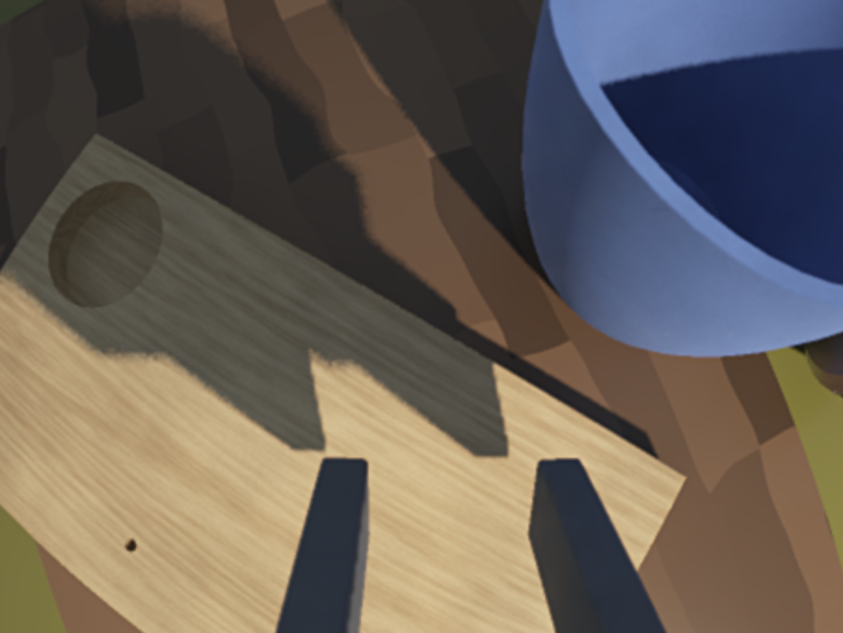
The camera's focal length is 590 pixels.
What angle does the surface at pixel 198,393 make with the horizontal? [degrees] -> 0 degrees
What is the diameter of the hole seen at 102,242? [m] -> 0.04 metres
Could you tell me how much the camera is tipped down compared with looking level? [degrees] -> 75 degrees
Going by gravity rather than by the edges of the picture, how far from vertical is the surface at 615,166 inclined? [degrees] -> 0 degrees
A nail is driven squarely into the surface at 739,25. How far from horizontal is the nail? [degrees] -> 4 degrees
